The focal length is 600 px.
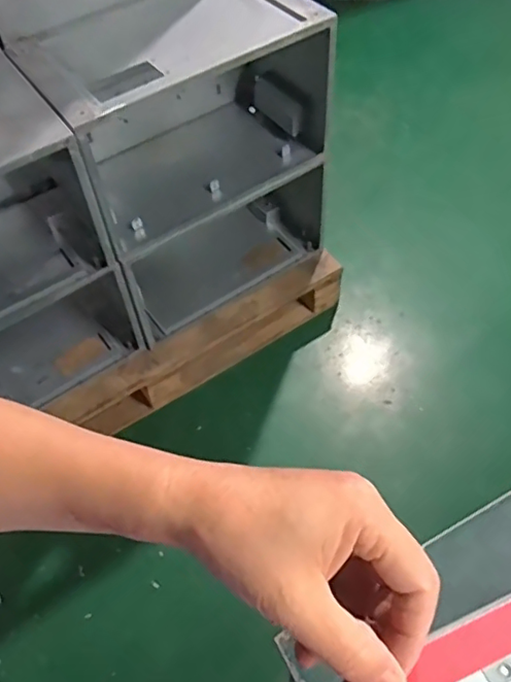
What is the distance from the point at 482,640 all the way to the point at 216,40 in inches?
43.35

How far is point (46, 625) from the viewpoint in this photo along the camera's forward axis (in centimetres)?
120.0

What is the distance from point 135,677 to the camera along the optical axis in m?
1.134

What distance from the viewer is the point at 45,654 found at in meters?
1.168

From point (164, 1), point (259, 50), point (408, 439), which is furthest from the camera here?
point (408, 439)

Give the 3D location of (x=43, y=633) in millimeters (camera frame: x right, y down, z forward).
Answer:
(-429, 592, 1192)

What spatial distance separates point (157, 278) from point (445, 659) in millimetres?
1414

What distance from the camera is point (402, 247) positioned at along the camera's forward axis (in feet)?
6.102

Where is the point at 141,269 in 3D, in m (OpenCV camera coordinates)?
(-0.295, -0.185, 1.536)

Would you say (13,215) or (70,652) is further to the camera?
(13,215)

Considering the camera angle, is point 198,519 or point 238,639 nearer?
point 198,519

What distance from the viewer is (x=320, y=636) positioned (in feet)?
0.660

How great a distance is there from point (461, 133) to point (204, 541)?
220.8 centimetres

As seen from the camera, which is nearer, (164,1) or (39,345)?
(164,1)

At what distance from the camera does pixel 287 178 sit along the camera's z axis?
1.318 m

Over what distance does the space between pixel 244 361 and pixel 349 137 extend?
984mm

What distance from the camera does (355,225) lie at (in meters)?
1.898

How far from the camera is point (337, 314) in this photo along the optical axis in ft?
5.391

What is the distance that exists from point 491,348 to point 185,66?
1.086m

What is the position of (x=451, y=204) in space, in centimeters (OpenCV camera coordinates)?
(64.2, -44.7, 196.7)

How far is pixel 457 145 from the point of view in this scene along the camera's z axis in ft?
6.896

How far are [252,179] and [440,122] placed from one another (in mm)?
1191

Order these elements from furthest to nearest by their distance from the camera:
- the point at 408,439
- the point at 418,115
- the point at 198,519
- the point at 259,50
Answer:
the point at 418,115
the point at 408,439
the point at 259,50
the point at 198,519
